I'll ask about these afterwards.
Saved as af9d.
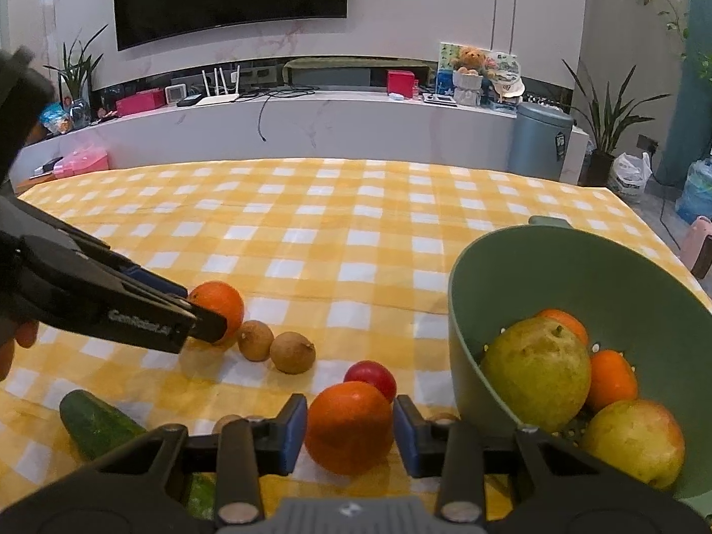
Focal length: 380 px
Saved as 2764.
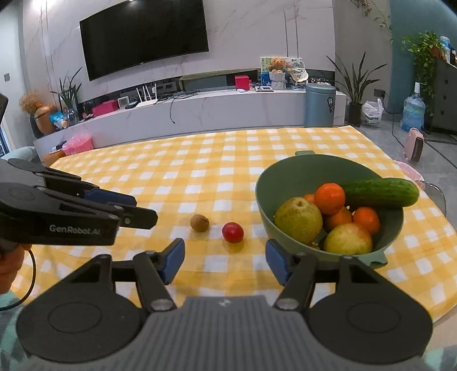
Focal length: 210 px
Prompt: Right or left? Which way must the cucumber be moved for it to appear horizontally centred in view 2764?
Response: left

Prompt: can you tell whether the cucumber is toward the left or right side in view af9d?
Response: left

